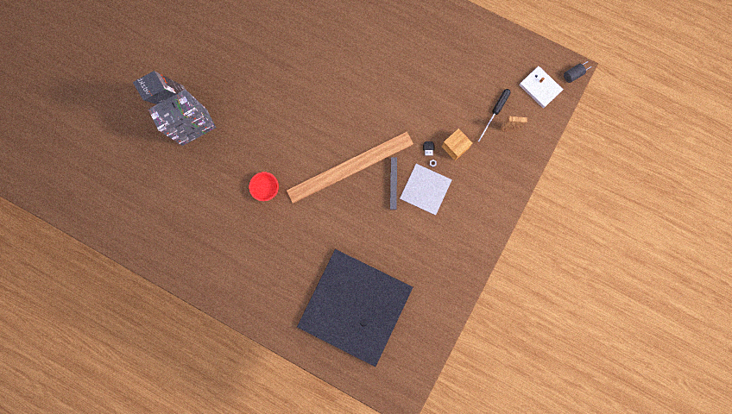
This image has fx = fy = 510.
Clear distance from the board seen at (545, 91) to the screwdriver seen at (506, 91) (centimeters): 2.5
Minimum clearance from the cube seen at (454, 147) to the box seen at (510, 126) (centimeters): 7.3
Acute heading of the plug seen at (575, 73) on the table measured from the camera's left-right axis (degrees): 31
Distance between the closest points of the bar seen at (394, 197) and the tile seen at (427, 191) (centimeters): 0.7
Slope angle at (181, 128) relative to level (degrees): 90
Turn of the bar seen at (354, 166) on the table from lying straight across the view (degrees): 26
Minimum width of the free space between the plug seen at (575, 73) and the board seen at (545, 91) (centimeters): 2.0
